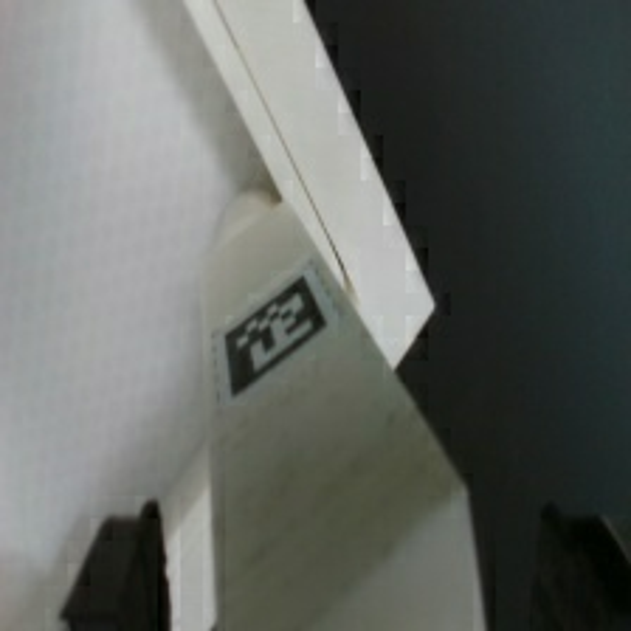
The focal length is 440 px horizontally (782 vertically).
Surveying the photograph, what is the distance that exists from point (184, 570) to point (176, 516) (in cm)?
1.2

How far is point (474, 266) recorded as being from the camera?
0.195 meters

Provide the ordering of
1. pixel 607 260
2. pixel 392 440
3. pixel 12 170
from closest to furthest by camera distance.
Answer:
pixel 392 440 → pixel 12 170 → pixel 607 260

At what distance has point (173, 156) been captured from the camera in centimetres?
16.6

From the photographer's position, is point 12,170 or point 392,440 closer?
point 392,440

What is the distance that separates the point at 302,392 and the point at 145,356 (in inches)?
4.67

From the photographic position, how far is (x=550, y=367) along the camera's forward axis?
0.690ft

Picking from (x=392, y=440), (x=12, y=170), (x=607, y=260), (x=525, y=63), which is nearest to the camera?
(x=392, y=440)

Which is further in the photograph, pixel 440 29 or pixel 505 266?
pixel 505 266

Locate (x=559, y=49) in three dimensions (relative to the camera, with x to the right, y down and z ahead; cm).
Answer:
(9.8, -6.0, 18.2)

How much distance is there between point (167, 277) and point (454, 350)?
0.124 m

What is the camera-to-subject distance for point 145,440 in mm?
183

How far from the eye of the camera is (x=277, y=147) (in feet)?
0.477

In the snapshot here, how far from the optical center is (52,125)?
0.519 ft

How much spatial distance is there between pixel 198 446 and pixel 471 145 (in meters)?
0.133

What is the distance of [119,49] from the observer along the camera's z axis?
15.7 cm

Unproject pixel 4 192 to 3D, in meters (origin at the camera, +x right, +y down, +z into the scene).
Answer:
(-0.113, -0.024, 0.160)

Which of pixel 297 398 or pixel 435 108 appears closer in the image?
pixel 297 398

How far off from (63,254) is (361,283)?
111mm

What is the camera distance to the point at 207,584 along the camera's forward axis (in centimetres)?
17.0

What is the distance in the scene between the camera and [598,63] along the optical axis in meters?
0.186

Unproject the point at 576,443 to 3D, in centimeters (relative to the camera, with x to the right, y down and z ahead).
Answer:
(12.7, 3.7, 22.1)

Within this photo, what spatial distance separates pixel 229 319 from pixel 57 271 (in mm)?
96
